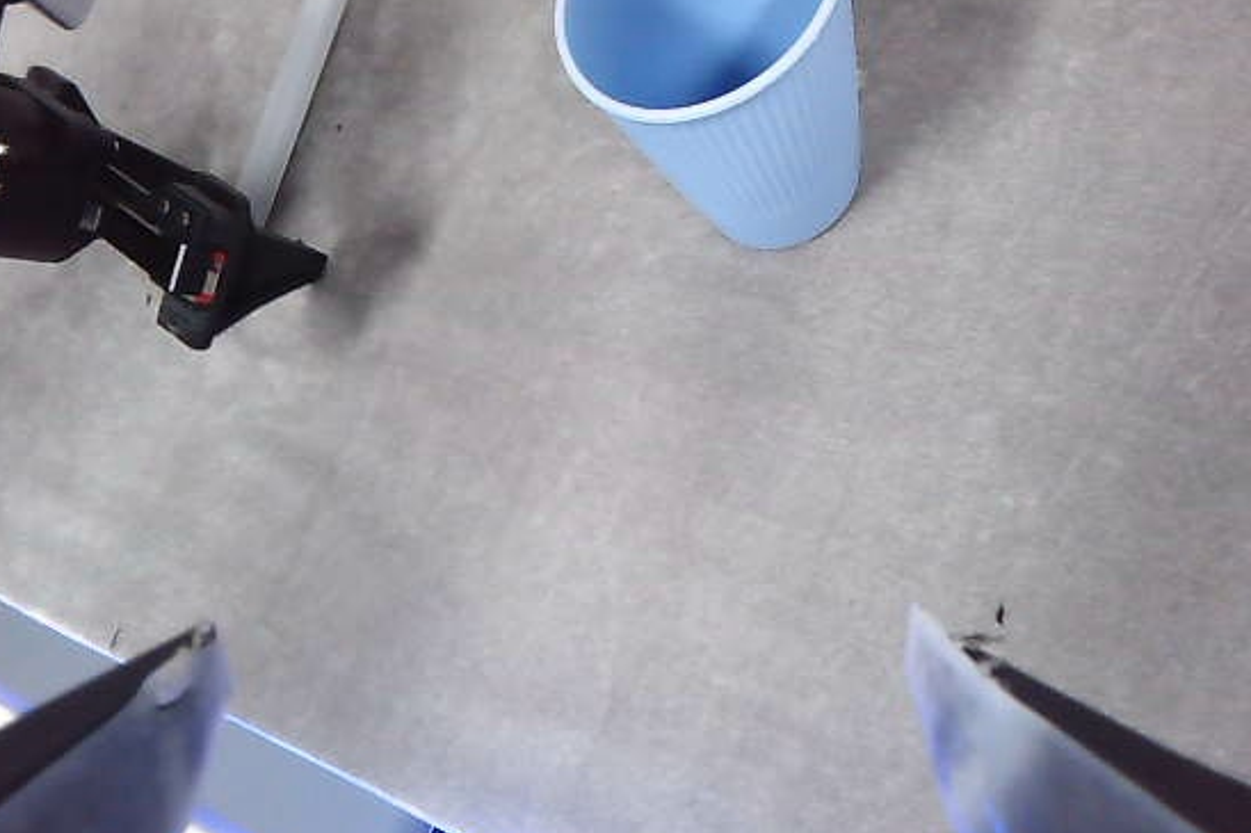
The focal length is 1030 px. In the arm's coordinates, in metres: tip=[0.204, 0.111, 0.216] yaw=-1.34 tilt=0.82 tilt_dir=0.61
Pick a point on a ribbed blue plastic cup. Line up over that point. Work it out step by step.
Ribbed blue plastic cup: pixel (701, 17)
Spot straight below the gripper: (820, 773)
Error right in the picture ≈ -0.010 m
Error up in the picture ≈ 0.233 m
Picture right, in the arm's axes = (cos(yaw), sin(yaw)) = (cos(-1.34), sin(-1.34)) = (0.229, -0.973)
Picture up, in the arm's axes = (-sin(yaw), cos(yaw)) = (0.973, 0.229)
Move = error right × picture right + error up × picture up = -0.010 × (0.229, -0.973) + 0.233 × (0.973, 0.229) = (0.224, 0.063) m
New position = tip + move = (0.204, 0.111) + (0.224, 0.063) = (0.428, 0.174) m
Length of the move = √(0.224² + 0.063²) = 0.233 m
Lined up already (within 0.02 m)? 0.233 ≥ 0.02, so no
